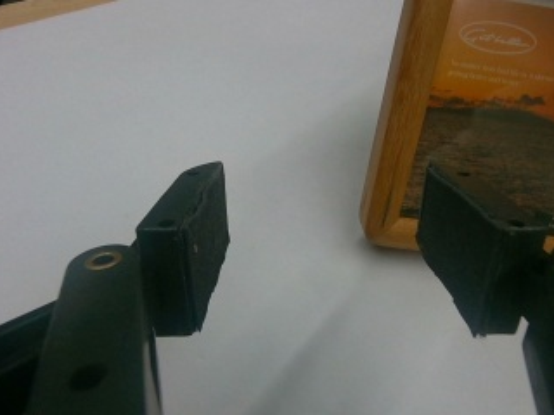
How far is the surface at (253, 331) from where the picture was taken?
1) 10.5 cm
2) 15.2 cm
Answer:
2
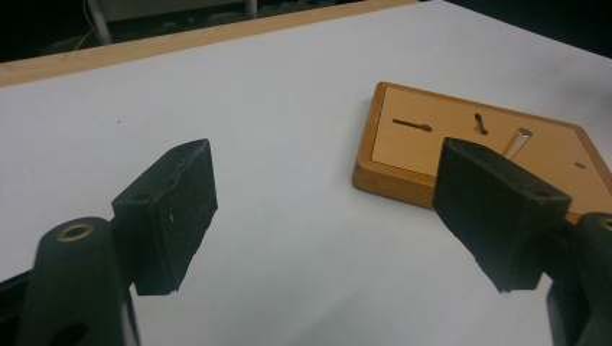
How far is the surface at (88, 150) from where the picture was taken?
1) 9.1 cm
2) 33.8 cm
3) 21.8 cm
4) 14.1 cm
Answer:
3
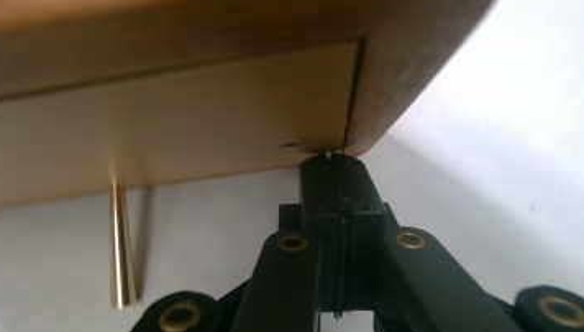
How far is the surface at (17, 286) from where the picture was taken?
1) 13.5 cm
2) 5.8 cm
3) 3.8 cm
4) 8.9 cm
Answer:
1
